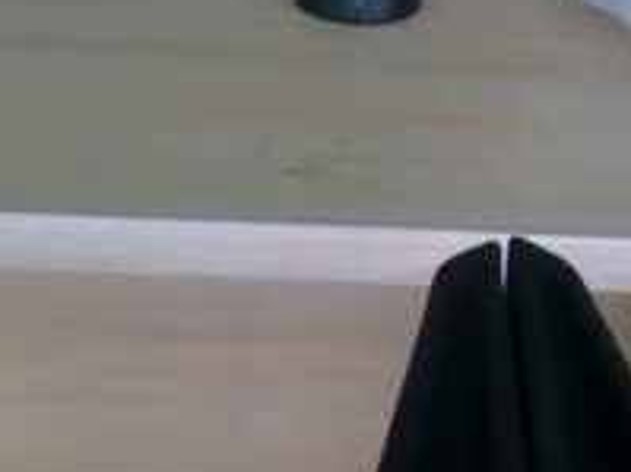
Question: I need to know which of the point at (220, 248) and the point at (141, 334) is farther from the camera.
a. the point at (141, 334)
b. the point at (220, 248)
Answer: a

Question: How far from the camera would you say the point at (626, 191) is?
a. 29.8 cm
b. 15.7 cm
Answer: a

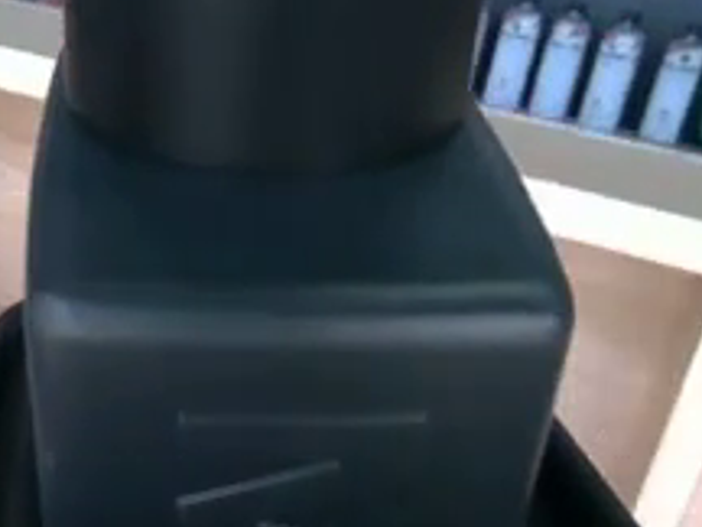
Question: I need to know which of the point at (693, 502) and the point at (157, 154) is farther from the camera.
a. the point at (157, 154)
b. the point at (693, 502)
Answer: b

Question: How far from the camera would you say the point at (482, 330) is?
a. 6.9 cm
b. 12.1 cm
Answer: a

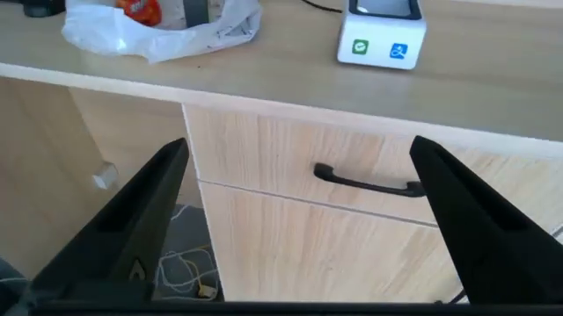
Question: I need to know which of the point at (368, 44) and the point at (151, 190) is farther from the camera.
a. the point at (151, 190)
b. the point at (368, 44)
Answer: b

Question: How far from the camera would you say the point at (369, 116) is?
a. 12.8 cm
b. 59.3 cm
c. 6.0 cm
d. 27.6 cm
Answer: d

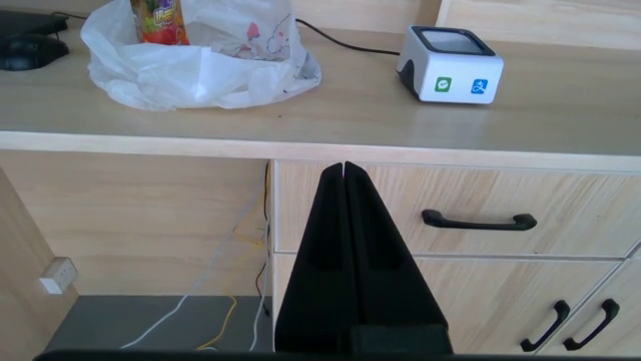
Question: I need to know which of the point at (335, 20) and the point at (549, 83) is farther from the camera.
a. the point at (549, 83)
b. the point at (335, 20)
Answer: b

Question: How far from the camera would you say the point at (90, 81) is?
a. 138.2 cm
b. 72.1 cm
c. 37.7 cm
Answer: c

